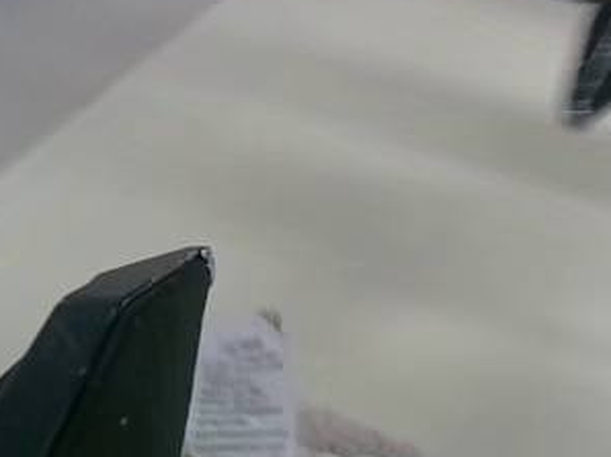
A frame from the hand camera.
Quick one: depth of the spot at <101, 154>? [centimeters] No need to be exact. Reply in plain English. Its depth is about 34 centimeters.
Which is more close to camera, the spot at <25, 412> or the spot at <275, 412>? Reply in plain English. Looks like the spot at <25, 412>.
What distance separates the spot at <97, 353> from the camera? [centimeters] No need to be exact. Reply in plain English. I'd say 7 centimeters.
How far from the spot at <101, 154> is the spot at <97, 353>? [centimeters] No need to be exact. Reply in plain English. roughly 27 centimeters
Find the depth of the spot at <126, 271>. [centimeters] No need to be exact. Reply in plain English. I'd estimate 9 centimeters.
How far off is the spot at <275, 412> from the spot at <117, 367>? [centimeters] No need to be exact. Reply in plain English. ~17 centimeters
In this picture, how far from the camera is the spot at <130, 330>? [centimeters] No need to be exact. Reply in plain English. Maybe 8 centimeters.
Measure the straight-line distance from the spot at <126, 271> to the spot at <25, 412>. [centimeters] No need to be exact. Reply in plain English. Close to 3 centimeters.
